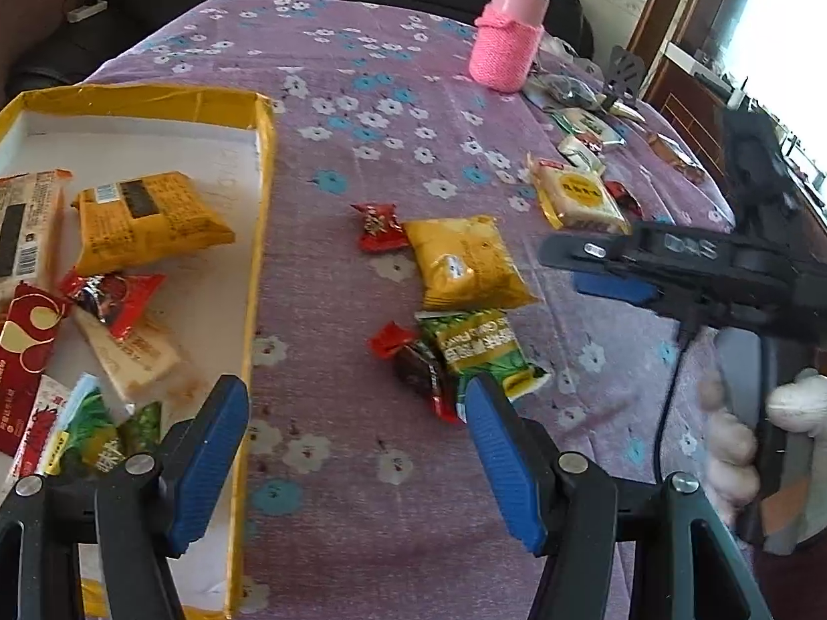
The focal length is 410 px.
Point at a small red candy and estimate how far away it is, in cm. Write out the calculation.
Pixel: (377, 227)
Endpoints: (378, 204), (385, 253)
Span in the image = √((385 - 378)² + (253 - 204)²) = 49 px
Actual span ≈ 3.3 cm
Depth = focal length × actual span / span in the image = 410 × 3.3 / 49 = 27.6 cm
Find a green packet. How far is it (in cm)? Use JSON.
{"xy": [477, 351], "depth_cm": 19.9}
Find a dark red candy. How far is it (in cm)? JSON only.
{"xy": [417, 371], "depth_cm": 20.0}
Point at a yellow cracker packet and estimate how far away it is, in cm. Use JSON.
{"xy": [464, 264], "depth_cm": 23.1}
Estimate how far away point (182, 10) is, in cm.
119.2
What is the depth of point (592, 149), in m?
0.40
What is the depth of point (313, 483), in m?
0.16
